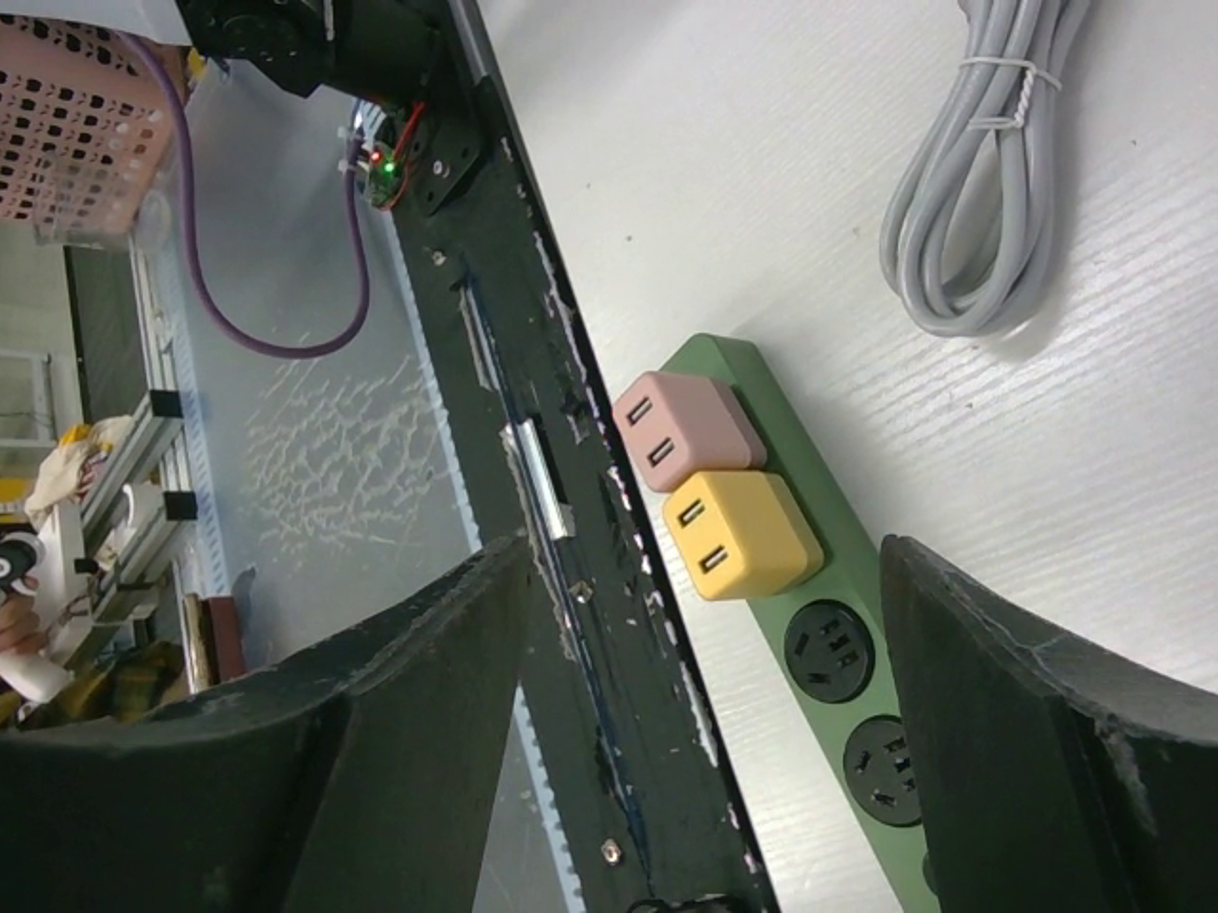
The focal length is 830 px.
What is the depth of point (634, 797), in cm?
39.0
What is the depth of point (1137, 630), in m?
0.257
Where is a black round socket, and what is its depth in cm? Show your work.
Position in the image: (828, 636)
Edge pixels: (829, 600), (829, 702)
Size in pixels = 702 - 600 = 102 px
True size ≈ 3.6 cm
Depth = focal length · true size / size in pixels = 830 · 3.6 / 102 = 29.3 cm
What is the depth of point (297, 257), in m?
0.636
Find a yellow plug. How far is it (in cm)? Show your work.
Position in the image: (739, 527)
Edge pixels: (710, 470), (772, 594)
Size in pixels = √((772 - 710)² + (594 - 470)²) = 139 px
True size ≈ 4.7 cm
Depth = focal length · true size / size in pixels = 830 · 4.7 / 139 = 28.1 cm
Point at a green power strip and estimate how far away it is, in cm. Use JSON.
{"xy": [727, 360], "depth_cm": 33.0}
